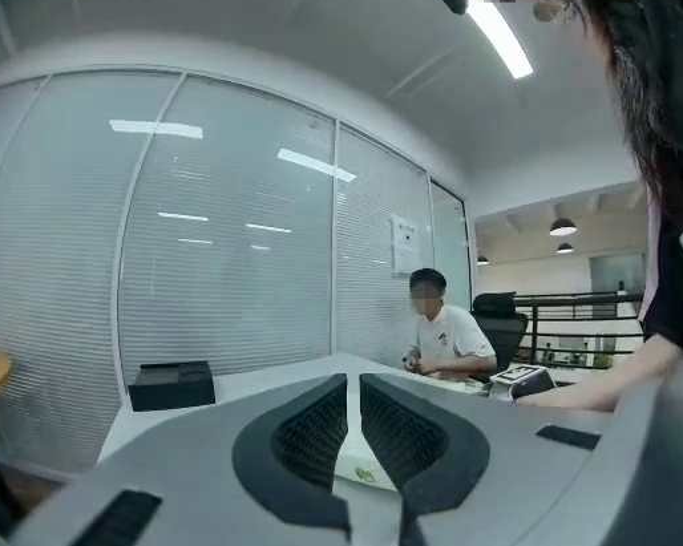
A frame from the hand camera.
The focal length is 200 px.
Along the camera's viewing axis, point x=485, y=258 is 430 centimetres out.
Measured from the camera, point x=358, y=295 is 121 centimetres away.
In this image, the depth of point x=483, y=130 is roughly 211 centimetres.
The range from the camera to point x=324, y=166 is 117 centimetres.
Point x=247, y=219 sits 91 centimetres from the camera.
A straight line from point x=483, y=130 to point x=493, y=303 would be 260 centimetres long.
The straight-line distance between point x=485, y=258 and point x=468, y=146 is 303 centimetres.
